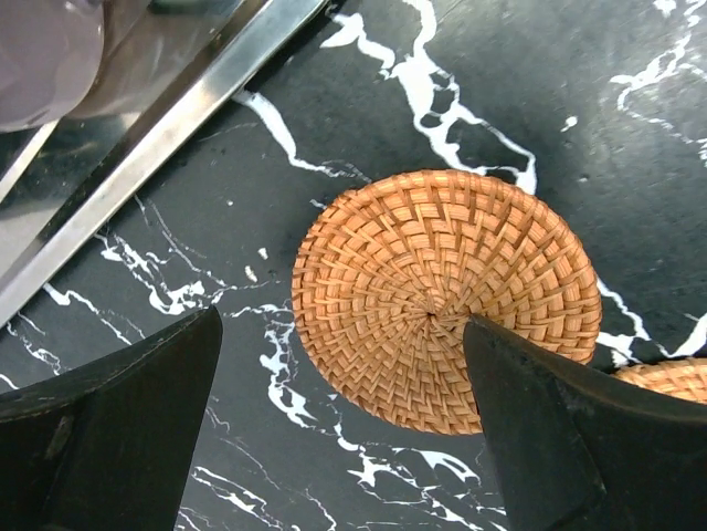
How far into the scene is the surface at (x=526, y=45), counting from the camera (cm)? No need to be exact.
12 cm.
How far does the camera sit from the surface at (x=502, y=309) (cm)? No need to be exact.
13 cm.
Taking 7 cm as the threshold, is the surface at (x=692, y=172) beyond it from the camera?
Yes.
